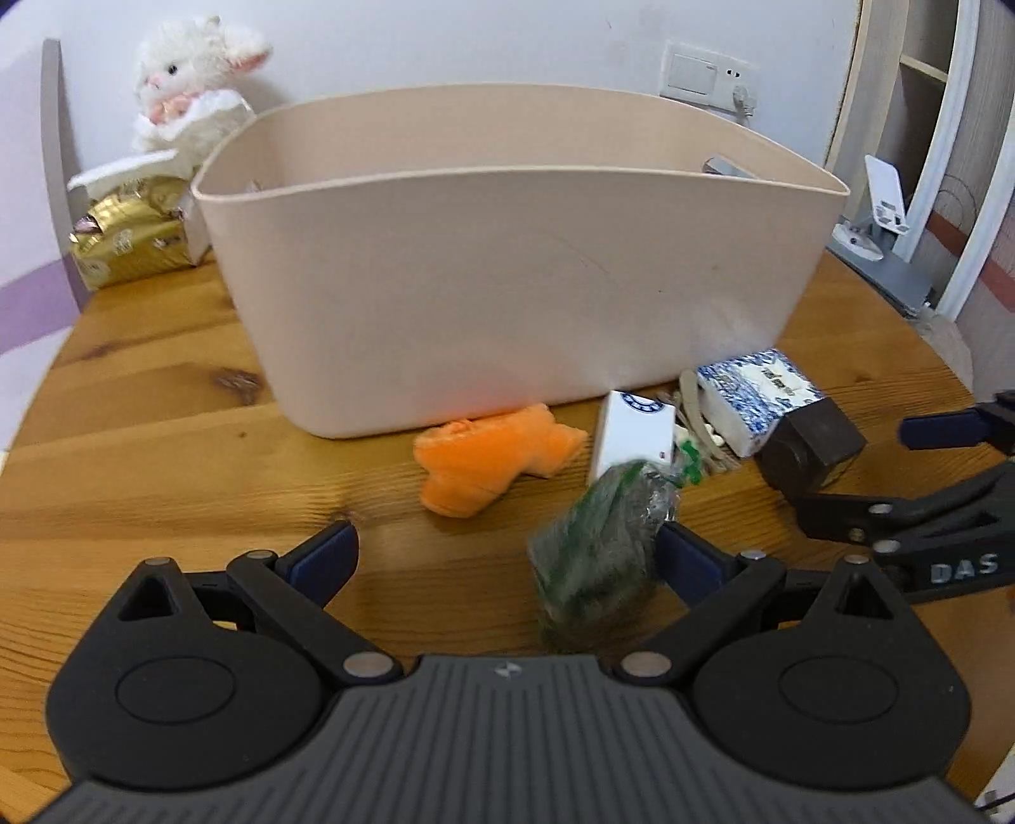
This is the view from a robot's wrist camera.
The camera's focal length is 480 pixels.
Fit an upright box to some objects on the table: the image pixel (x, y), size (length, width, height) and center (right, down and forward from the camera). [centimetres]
orange plush toy: [469, 464], [6.2, 3.1, 2.6], [-0.4, 1.8, 17.8] cm
beige cord: [688, 385], [4.5, 1.3, 1.9], [8.8, 0.5, 20.2] cm

